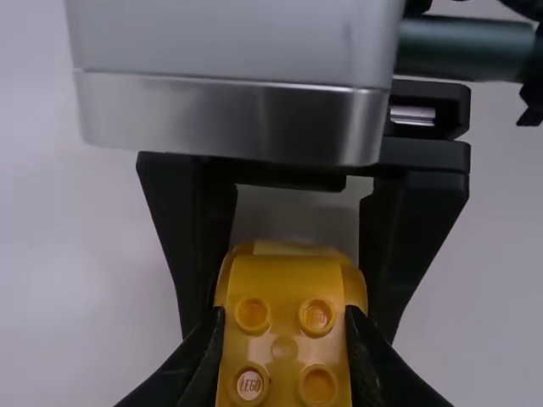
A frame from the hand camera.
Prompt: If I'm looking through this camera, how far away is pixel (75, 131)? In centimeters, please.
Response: roughly 18.7 cm

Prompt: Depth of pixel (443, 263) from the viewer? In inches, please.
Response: roughly 6.4 in

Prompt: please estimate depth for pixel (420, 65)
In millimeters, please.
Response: roughly 62 mm

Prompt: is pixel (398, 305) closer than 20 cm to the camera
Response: yes

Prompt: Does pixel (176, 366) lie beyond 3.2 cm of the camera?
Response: yes

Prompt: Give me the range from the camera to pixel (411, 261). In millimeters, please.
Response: roughly 98 mm

